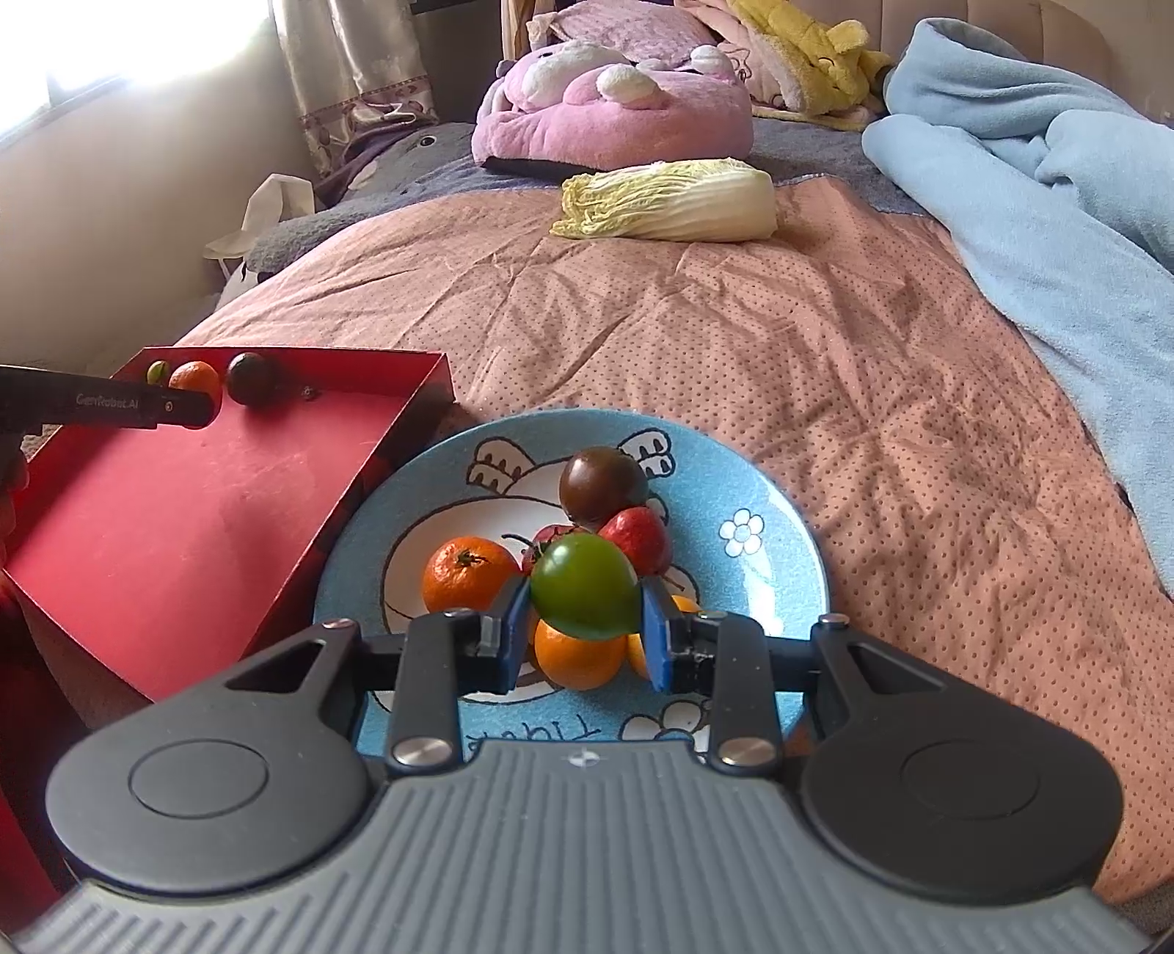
need width of the glossy green tomato at x=585, y=588
I need it in inches. No need to be exact.

1 in

I want the one farther from the camera, the glossy green tomato at x=585, y=588 or the shallow red tray at x=173, y=548.
A) the shallow red tray B) the glossy green tomato

A

Estimate the distance that separates the glossy green tomato at x=585, y=588 and the shallow red tray at x=173, y=548.
A) 19 in B) 11 in

B

